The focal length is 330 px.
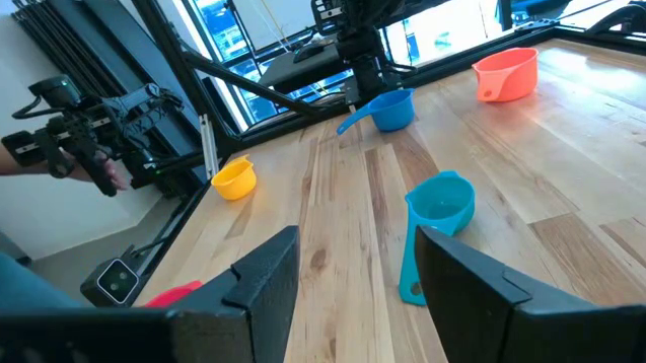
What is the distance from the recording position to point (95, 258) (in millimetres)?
2757

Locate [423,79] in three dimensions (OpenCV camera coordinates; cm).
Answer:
(21.3, -21.5, 68.9)

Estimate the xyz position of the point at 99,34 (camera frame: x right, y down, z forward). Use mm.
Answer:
(-1697, -1115, 2517)

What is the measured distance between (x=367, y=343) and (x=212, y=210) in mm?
386

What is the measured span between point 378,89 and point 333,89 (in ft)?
0.893

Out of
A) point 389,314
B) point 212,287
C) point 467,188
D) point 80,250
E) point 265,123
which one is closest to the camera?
point 212,287

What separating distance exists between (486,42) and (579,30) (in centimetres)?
16.7

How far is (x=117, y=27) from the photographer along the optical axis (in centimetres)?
255.1

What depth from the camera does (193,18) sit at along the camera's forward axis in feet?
11.388

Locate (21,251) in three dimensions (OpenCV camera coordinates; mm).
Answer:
(-2831, 662, 3118)

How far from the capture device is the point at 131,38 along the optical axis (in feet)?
8.610

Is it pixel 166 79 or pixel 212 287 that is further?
pixel 166 79

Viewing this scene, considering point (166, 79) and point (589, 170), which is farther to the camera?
point (166, 79)

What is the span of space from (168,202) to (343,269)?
336.0cm

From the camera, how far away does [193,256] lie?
1.487ft

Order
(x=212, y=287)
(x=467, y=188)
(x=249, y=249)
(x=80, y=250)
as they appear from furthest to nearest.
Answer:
1. (x=80, y=250)
2. (x=249, y=249)
3. (x=467, y=188)
4. (x=212, y=287)

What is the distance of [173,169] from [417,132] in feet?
2.036

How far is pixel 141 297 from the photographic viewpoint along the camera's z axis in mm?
414

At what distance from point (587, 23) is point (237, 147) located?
741 mm

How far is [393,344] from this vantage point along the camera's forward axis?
9.34 inches

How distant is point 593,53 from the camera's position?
517 mm

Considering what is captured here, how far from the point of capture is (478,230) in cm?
29.6

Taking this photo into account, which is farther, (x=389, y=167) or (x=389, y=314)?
(x=389, y=167)
